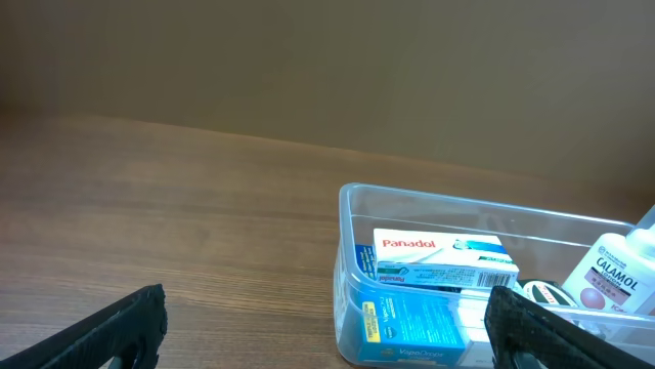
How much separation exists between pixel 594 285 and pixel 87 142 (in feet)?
2.13

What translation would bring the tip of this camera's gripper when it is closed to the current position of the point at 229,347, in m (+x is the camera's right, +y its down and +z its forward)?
(-0.075, 0.092, 0.161)

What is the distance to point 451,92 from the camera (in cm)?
57.6

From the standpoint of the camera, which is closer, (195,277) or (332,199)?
(195,277)

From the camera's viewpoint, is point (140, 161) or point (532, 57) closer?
point (140, 161)

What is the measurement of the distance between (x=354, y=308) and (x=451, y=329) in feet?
0.29

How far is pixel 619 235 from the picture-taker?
12.24 inches

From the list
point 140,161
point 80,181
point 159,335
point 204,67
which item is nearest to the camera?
point 159,335

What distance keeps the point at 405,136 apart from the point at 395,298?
0.40 meters

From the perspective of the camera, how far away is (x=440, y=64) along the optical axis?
21.62 inches

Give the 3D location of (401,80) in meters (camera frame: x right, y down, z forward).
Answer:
(0.124, -0.177, 0.561)

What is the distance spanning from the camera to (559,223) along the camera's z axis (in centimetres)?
33.5

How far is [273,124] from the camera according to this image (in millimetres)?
591

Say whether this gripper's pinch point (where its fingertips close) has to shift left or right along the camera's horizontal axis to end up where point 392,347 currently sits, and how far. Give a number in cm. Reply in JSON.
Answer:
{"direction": "right", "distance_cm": 4.9}

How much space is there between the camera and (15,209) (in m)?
0.34

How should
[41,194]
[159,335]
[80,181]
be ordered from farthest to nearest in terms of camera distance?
[80,181]
[41,194]
[159,335]

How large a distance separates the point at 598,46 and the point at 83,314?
0.78 meters

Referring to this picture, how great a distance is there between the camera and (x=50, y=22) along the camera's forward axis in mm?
490

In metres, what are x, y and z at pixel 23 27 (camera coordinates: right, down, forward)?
(-0.455, -0.235, 0.491)

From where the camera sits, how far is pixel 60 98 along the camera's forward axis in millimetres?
548

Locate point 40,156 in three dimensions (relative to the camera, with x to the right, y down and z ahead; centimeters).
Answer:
(-37.9, -3.8, 43.3)

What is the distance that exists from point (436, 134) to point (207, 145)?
40.7cm

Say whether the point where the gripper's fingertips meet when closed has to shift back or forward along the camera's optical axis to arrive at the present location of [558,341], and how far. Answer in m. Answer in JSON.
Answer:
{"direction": "back", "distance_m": 0.029}

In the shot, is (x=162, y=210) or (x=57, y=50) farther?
(x=57, y=50)

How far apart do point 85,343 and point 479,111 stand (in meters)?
0.64

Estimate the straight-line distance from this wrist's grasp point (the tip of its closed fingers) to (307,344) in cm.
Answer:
20.0

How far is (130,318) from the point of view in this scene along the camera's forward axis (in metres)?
0.08
